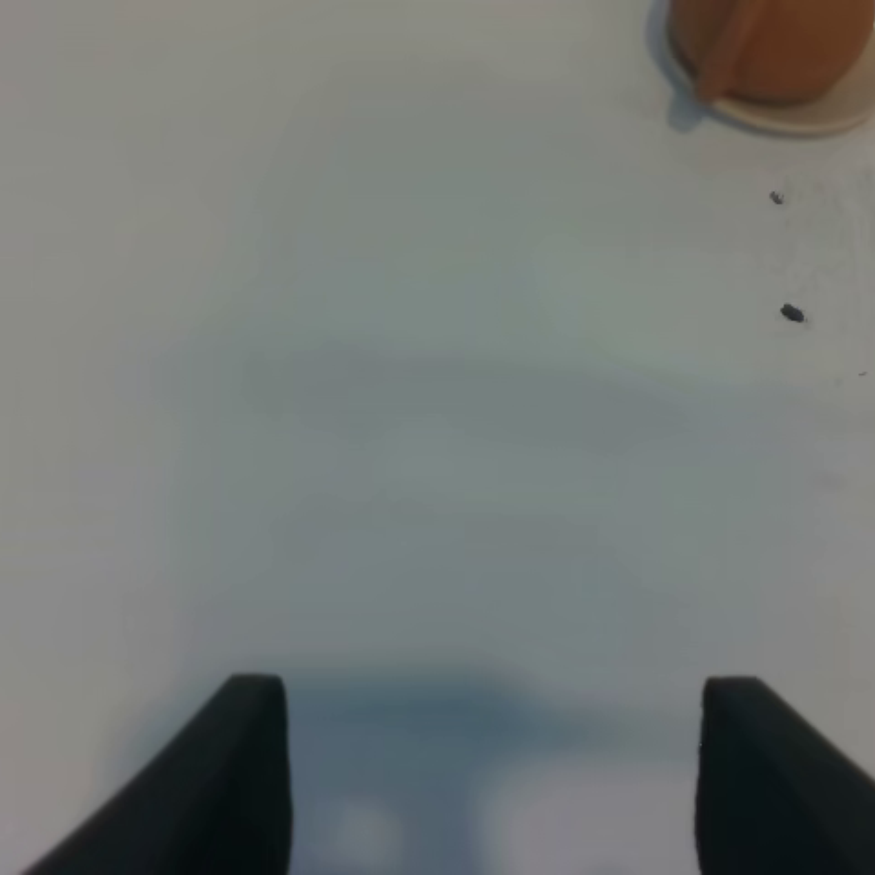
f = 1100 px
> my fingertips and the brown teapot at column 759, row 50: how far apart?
Distance is 41.0 centimetres.
